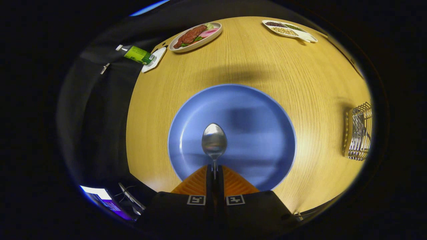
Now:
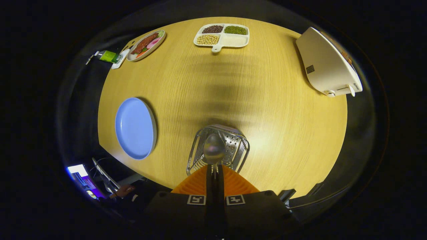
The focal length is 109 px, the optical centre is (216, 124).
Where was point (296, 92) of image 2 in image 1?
out of view
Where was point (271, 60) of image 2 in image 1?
out of view
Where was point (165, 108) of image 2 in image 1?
[290, 99]
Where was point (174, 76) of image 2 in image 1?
[280, 59]
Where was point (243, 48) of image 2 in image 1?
[316, 43]
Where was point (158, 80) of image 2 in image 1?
[255, 63]
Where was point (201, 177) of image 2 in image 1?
on the gripper
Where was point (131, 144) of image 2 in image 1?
hidden
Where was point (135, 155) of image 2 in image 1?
hidden
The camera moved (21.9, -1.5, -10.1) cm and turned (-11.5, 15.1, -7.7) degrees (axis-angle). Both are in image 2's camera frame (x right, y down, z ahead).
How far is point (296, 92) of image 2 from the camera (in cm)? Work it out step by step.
Match in image 1: out of view, so can't triangulate
Depth by eye ~ 19.5 cm
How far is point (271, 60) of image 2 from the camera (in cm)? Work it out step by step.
Match in image 1: out of view, so can't triangulate
Depth by eye ~ 20.0 cm
